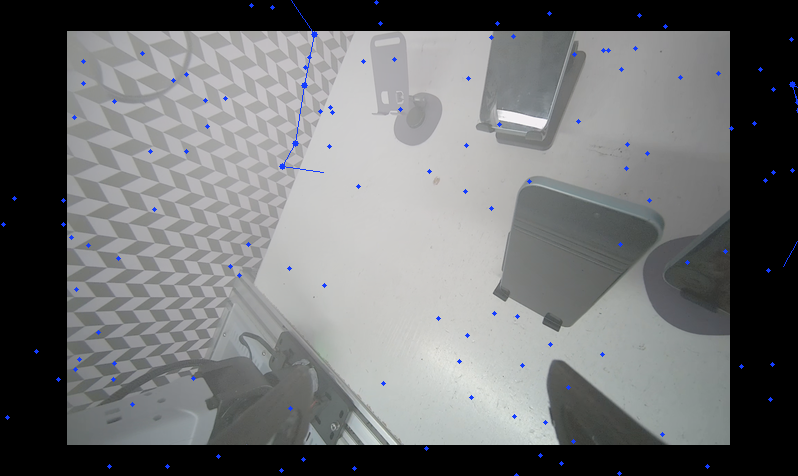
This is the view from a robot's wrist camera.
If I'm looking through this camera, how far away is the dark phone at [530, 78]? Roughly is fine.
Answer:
21 centimetres
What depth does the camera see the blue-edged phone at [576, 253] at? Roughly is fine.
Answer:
15 centimetres
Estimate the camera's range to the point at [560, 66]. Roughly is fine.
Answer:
20 centimetres
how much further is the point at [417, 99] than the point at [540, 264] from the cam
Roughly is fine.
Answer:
18 centimetres
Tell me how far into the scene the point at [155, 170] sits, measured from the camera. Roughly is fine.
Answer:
36 centimetres
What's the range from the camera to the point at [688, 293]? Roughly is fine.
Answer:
17 centimetres
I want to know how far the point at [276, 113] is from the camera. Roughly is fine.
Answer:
45 centimetres
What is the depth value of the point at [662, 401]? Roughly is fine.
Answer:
21 centimetres
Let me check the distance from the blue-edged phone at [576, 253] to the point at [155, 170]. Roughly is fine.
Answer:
56 centimetres
